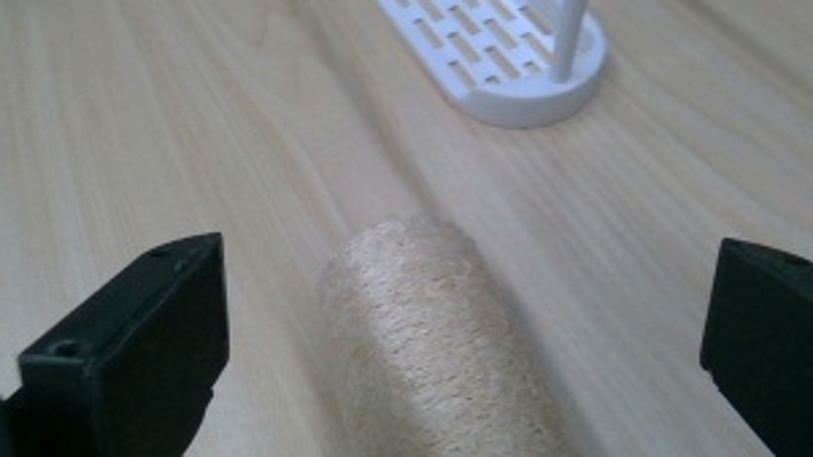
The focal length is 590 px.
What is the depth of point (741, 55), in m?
0.24
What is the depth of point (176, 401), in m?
0.07
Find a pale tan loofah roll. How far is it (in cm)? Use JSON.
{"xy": [452, 423], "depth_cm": 12.1}
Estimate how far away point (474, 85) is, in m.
0.24
